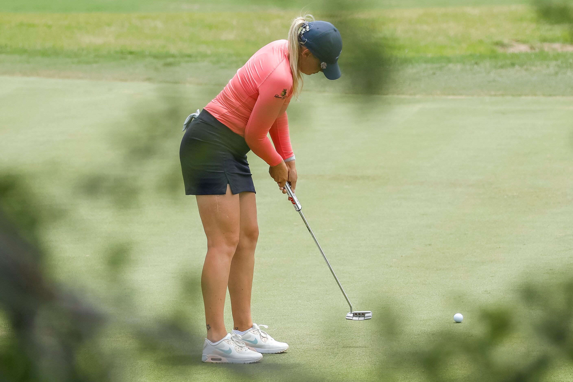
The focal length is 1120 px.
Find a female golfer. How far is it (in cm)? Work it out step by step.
Location: (234, 177)
Edges: (208, 360), (297, 19)
Apparent size = sqrt((297 - 208)**2 + (360 - 19)**2) = 352 px
Actual size ~ 151.0 cm
Distance = focal length * actual size / apparent size = 1120 * 151.0 / 352 = 480.5 cm
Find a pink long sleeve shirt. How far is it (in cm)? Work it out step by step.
Location: (259, 102)
Edges: (257, 154), (263, 46)
Apparent size = sqrt((263 - 257)**2 + (154 - 46)**2) = 108 px
Actual size ~ 45.3 cm
Distance = focal length * actual size / apparent size = 1120 * 45.3 / 108 = 469.8 cm
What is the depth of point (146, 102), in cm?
246.8
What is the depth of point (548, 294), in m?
2.719
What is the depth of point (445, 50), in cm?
252.5
